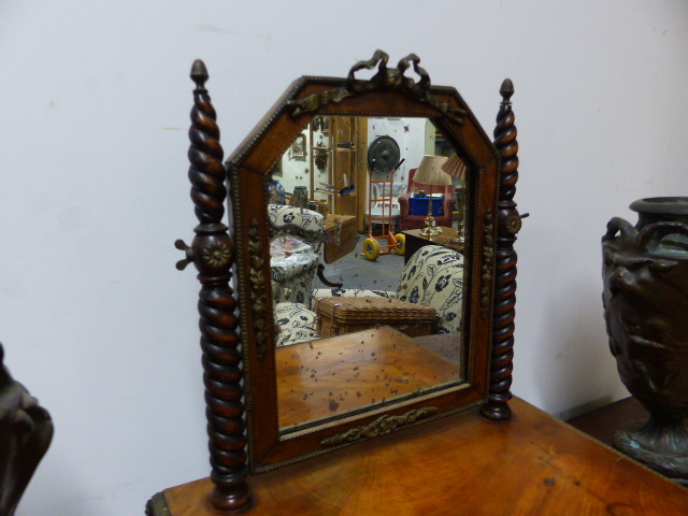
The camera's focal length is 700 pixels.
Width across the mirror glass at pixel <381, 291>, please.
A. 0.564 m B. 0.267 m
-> B.
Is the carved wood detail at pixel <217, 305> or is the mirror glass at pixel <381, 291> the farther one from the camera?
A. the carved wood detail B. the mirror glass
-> B.
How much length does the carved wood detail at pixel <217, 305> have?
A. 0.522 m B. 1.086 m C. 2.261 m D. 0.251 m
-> A.
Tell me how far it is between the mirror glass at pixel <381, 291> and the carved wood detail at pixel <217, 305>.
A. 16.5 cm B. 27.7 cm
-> B.
